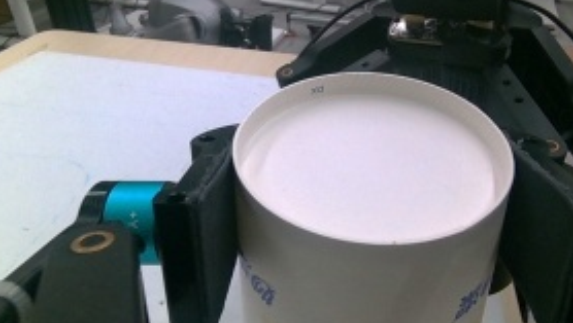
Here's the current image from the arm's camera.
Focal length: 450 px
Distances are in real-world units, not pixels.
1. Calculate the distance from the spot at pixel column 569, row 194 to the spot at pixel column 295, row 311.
5.1 cm.
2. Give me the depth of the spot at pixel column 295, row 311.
7.9 cm.
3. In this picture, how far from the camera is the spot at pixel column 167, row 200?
7.6 cm.
